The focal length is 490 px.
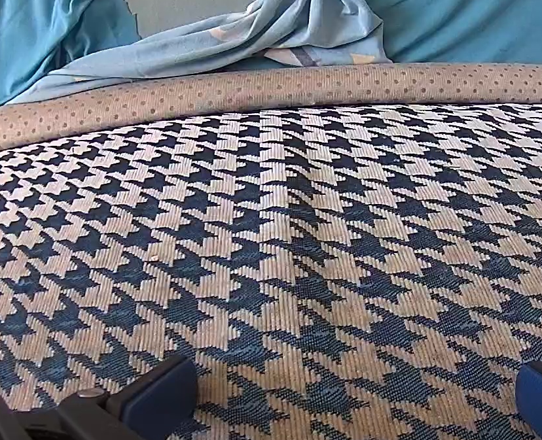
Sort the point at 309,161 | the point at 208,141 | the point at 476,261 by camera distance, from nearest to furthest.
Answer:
the point at 476,261 < the point at 309,161 < the point at 208,141

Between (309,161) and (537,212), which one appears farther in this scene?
(309,161)

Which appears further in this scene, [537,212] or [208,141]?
[208,141]

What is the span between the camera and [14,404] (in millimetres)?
150

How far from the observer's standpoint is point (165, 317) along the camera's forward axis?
175mm

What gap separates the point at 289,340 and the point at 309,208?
0.240 feet

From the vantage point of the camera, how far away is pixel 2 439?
0.07 meters

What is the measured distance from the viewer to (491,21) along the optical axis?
1.100 ft

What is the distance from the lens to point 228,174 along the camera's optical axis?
248 millimetres

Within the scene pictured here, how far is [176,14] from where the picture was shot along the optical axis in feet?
1.09

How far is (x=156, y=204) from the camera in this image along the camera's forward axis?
9.21 inches

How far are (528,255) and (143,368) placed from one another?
157 mm

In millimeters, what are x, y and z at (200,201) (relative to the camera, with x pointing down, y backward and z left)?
(-9, -232, 34)

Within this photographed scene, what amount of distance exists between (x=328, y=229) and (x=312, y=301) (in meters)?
0.04

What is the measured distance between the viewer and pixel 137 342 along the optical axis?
16.8 centimetres

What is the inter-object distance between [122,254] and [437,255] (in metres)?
0.13

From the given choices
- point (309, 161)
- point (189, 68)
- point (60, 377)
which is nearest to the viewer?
point (60, 377)

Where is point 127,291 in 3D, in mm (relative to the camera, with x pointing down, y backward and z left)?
(27, -188, 58)

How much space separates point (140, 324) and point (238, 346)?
0.131ft

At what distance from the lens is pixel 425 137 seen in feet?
0.88

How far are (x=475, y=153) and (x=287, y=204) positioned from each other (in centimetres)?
11.1

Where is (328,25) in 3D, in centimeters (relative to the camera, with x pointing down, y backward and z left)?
(-13.7, -32.3, -3.7)
